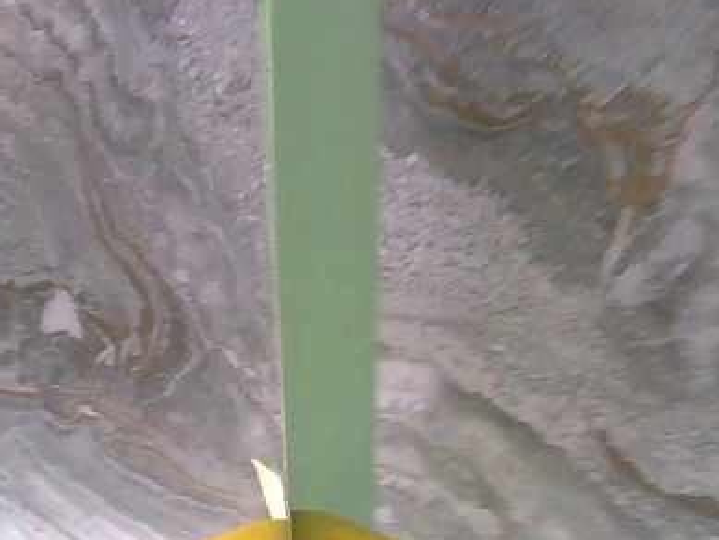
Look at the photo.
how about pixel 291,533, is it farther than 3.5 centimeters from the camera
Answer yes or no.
Yes

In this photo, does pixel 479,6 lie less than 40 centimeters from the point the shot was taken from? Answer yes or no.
Yes

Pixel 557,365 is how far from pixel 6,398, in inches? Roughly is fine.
Approximately 8 inches

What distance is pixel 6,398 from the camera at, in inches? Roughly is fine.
Approximately 11 inches

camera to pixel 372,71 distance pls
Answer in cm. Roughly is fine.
Approximately 22 centimeters

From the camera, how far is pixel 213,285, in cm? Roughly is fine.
Approximately 24 centimeters

